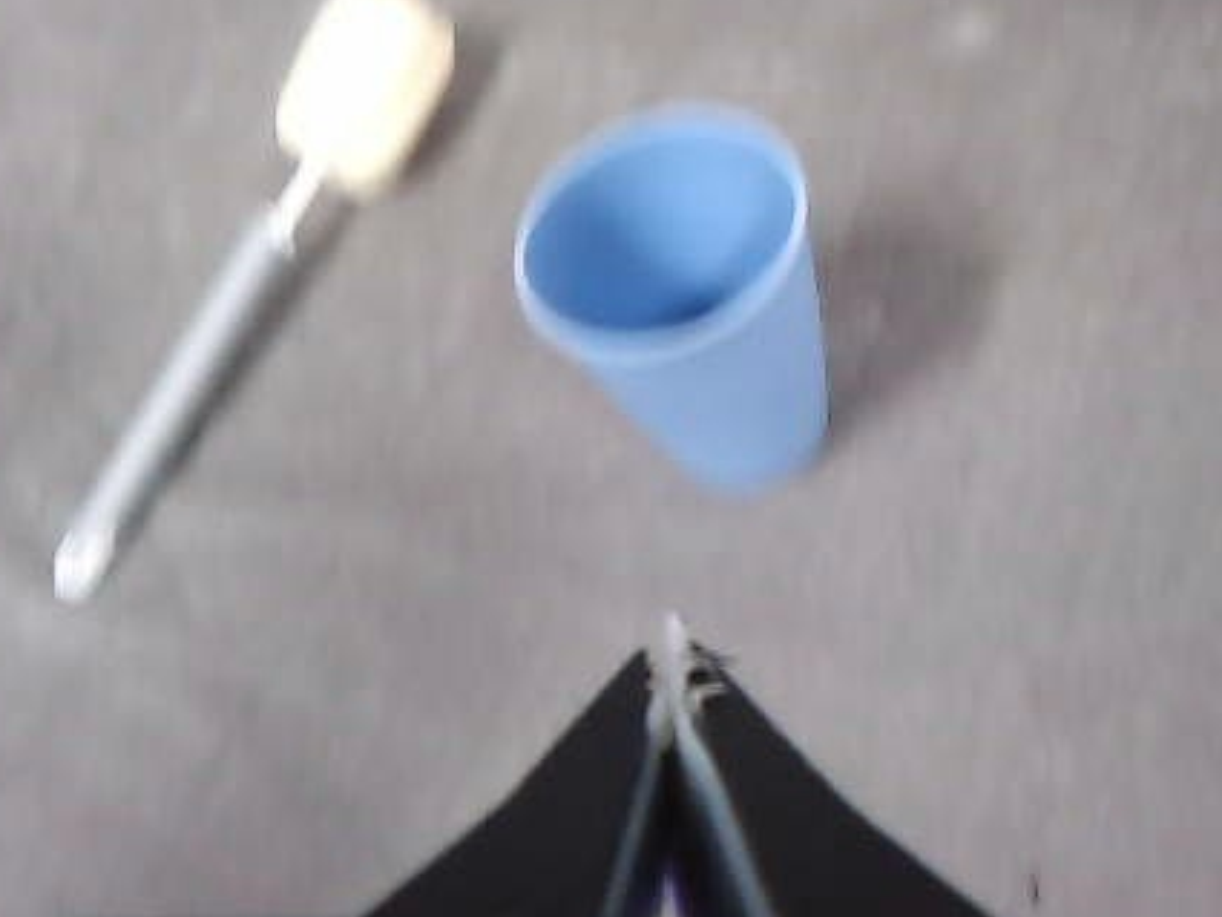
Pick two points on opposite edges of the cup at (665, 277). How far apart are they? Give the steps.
Real size ≈ 11.0 cm
Edge pixels: (646, 114), (690, 474)
Size in pixels = √((690 - 646)² + (474 - 114)²) = 363 px
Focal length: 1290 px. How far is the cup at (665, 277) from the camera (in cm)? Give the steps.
Depth = focal length · real size / size in pixels = 1290 · 11.0 / 363 = 39.1 cm
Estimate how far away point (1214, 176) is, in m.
0.432
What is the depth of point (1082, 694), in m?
0.363
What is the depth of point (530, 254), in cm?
34.5
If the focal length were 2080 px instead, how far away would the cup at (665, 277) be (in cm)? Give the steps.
Depth = focal length · real size / size in pixels = 2080 · 11.0 / 363 = 63.0 cm
